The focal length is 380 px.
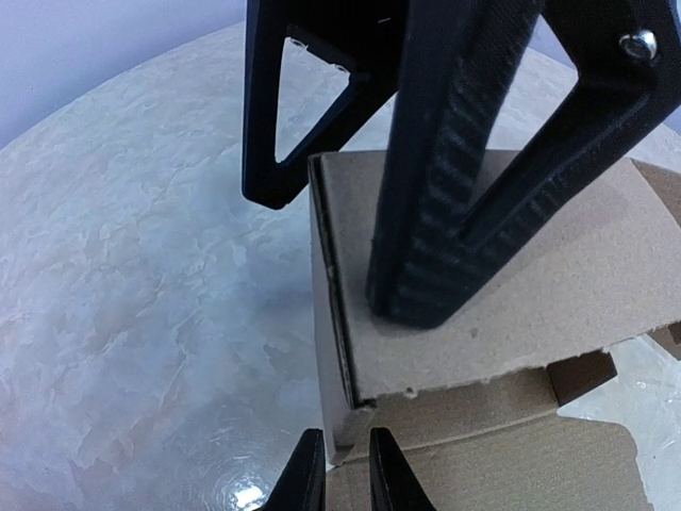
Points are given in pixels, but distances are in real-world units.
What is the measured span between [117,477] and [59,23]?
39.1 centimetres

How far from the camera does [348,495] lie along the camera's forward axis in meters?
0.127

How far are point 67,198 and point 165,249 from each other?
10.4 cm

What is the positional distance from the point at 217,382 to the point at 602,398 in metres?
0.190

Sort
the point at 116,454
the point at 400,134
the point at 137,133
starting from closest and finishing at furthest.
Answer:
the point at 400,134, the point at 116,454, the point at 137,133

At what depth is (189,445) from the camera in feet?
0.440

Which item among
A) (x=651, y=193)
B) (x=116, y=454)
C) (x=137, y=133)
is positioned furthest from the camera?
(x=137, y=133)

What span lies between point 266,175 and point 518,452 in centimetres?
15.3

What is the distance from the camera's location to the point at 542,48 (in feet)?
1.448

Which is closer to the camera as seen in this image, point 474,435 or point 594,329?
point 594,329

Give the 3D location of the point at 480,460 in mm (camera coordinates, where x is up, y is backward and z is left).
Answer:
(-87, -137, -59)

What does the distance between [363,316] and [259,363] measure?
0.110 m

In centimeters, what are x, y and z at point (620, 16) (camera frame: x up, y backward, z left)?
(4.1, -4.2, -4.8)

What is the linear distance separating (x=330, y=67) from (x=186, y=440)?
328 millimetres

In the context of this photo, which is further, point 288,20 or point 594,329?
point 288,20

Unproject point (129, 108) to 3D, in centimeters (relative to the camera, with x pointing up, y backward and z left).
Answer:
(13.2, -28.1, 19.0)

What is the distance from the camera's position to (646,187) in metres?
0.089

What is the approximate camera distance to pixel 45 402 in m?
0.133

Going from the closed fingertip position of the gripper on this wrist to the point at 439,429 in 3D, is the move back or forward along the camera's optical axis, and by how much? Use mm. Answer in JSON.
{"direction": "forward", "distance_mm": 50}

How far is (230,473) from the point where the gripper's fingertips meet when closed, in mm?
68

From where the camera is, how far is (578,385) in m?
0.139

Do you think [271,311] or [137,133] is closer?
[271,311]

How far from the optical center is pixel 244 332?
0.168 metres

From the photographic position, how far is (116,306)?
170mm

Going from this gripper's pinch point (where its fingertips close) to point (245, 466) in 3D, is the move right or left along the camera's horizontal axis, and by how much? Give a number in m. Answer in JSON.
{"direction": "left", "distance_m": 0.040}

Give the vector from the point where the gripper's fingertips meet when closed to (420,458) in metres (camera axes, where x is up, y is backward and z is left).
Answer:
(-0.032, -0.042, -0.031)

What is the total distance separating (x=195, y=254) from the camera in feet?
0.629
